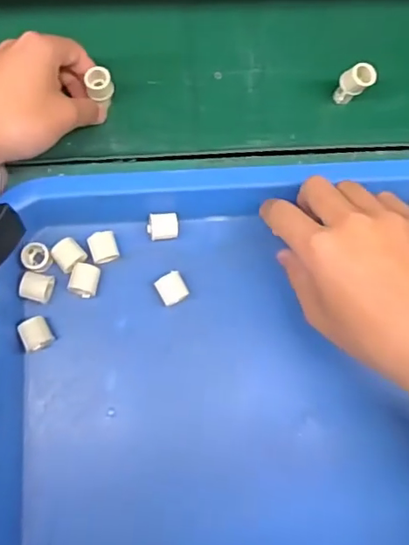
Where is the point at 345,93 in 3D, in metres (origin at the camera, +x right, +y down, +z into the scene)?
(0.113, -0.146, 0.431)

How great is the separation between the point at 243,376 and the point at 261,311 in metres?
0.05

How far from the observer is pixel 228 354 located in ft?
1.29

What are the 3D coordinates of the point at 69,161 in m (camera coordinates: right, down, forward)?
(-0.107, -0.089, 0.411)

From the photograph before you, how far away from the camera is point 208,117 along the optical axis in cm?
43.6

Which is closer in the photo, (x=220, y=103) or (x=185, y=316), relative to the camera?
(x=185, y=316)

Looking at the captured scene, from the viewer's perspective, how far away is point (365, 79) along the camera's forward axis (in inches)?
16.41

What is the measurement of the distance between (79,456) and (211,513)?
0.307ft

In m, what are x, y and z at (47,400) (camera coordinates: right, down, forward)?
(-0.105, 0.083, 0.366)

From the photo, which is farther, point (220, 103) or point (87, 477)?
point (220, 103)

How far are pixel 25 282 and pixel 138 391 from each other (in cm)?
10.7

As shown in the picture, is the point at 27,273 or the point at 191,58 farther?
the point at 191,58

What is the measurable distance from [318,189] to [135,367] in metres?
0.17

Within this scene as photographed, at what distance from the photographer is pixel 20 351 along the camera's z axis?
364 mm

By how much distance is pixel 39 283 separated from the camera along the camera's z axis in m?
0.37

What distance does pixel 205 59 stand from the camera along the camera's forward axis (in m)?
0.45

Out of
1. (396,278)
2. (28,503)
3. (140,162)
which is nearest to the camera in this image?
(396,278)

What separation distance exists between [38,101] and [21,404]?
199mm

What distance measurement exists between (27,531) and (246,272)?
21.9 centimetres

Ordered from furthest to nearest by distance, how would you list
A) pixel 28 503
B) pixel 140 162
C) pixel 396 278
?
1. pixel 140 162
2. pixel 28 503
3. pixel 396 278

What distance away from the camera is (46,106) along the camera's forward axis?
33.9 cm

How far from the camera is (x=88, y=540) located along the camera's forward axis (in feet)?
1.19

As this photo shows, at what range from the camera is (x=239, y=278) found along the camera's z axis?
0.40m
